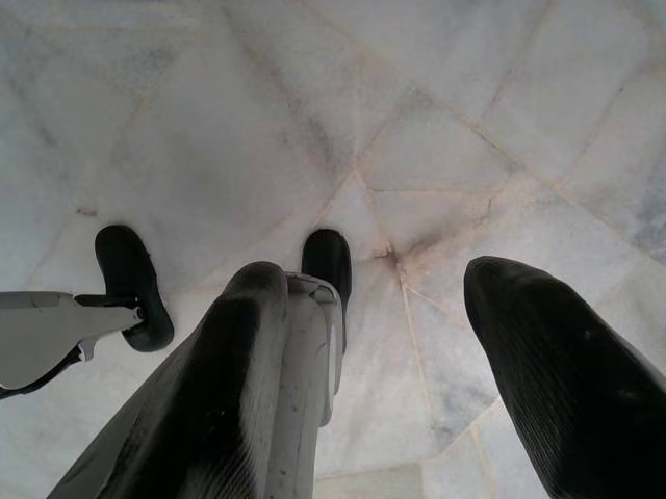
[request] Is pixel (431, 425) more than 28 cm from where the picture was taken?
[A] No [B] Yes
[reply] B
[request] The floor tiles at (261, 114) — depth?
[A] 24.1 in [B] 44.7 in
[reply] A
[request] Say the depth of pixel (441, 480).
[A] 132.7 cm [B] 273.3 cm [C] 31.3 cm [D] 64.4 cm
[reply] D
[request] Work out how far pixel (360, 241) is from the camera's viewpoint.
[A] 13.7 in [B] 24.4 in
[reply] B
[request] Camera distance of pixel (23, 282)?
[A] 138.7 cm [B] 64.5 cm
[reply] B
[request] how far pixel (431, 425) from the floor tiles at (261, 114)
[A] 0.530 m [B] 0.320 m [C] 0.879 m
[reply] A
